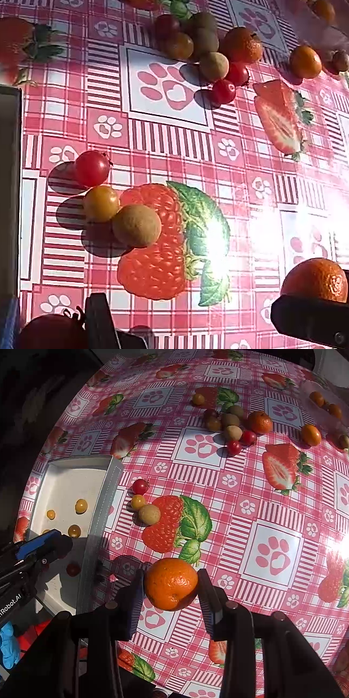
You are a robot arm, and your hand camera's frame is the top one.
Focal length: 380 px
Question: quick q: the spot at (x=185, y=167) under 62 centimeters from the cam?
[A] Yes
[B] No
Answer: [A] Yes

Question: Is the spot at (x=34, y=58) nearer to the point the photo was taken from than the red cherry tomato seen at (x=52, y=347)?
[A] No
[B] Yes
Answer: [A] No

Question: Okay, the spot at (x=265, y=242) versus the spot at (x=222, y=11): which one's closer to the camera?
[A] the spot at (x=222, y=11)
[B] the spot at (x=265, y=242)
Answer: [B] the spot at (x=265, y=242)

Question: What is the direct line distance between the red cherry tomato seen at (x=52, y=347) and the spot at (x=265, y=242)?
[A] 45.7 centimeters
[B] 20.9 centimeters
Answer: [B] 20.9 centimeters

